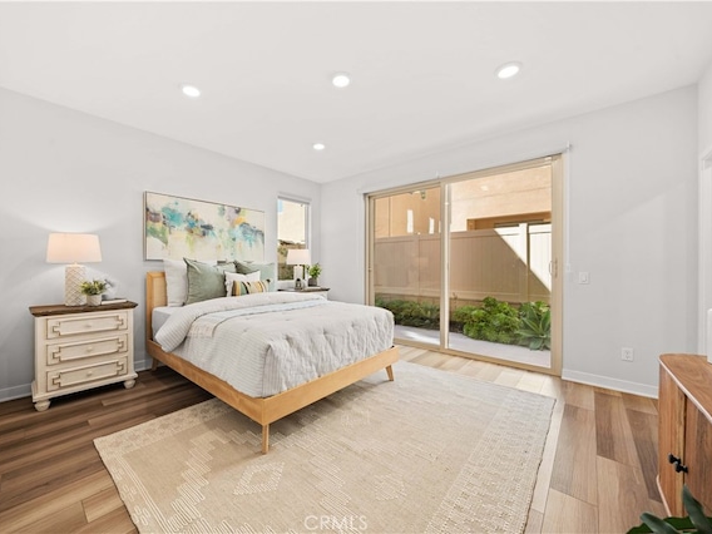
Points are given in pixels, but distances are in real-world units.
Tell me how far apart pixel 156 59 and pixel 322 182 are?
3.17m

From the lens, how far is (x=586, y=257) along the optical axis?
2.97 metres

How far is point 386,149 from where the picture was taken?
3.82 m

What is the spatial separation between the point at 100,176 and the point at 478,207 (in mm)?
3951

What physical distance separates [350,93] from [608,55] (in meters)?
1.78

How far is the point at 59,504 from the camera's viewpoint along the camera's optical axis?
1.36m

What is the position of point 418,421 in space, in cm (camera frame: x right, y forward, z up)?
(42, 217, -106)

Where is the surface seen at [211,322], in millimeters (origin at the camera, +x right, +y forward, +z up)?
(-1037, 2187, -397)

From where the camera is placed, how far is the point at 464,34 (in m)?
1.96

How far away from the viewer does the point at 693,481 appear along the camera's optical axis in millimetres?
1174

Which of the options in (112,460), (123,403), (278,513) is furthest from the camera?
(123,403)

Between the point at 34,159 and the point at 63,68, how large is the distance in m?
0.88

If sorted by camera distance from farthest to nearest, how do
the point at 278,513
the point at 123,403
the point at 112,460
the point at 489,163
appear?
the point at 489,163 → the point at 123,403 → the point at 112,460 → the point at 278,513

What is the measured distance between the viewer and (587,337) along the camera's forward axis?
2.97 metres

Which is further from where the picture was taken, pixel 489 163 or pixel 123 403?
pixel 489 163

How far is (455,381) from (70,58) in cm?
385

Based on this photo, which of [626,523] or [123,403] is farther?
[123,403]

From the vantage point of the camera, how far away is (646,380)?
2712 mm

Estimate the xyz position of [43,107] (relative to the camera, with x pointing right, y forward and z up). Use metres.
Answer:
(-2.67, 2.55, 1.36)

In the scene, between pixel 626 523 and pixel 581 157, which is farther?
pixel 581 157

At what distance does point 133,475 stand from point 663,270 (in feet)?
12.8

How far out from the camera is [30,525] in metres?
1.24

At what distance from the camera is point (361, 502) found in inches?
56.8
